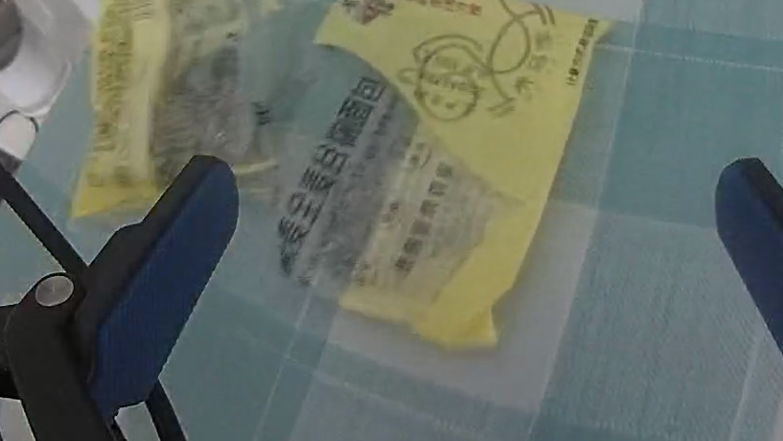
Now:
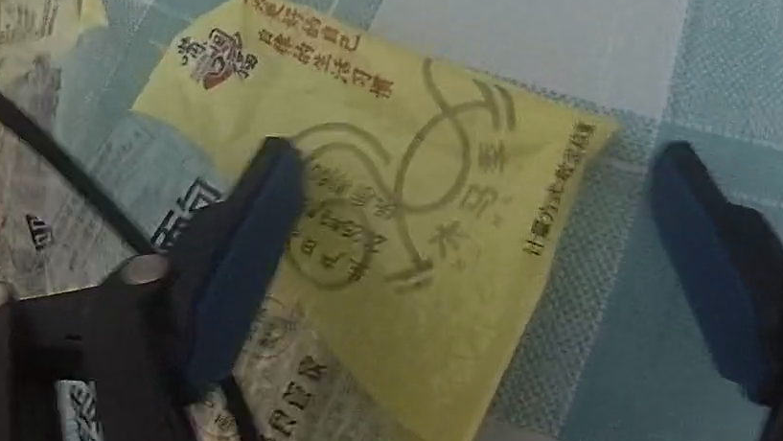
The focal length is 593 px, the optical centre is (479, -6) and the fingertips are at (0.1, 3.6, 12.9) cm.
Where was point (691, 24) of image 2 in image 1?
out of view
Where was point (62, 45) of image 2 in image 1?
[248, 25]
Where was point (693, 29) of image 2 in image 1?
out of view
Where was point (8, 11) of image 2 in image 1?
[197, 9]
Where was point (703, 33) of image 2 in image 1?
out of view
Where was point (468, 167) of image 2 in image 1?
[530, 46]
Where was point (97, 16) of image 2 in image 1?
[272, 4]
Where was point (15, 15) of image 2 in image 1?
[205, 11]
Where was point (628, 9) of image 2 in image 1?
out of view
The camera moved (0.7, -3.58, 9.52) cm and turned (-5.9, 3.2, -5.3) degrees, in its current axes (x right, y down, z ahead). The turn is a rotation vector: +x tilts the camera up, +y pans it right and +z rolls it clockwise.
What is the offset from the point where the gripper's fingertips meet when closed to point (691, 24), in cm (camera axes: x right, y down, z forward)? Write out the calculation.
Match in image 1: out of view, so can't triangulate
Estimated depth ≈ 13.7 cm
Right of the camera ≈ 5.1 cm
Down from the camera ≈ 0.7 cm
From the fingertips = (right, down, depth) − fingertips = (5.1, 0.7, 13.7) − (0.1, 3.6, 12.9) = (5.0, -2.9, 0.8) cm
Would the fingertips close on that exact spot? no
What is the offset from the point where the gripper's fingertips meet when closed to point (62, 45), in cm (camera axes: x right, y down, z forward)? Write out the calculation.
Match in image 1: (248, 25)
Lens distortion: too large to triangulate
Estimated depth ≈ 13.6 cm
Right of the camera ≈ -11.7 cm
Down from the camera ≈ 1.4 cm
From the fingertips = (right, down, depth) − fingertips = (-11.7, 1.4, 13.6) − (0.1, 3.6, 12.9) = (-11.8, -2.2, 0.7) cm
Would the fingertips close on that exact spot? no
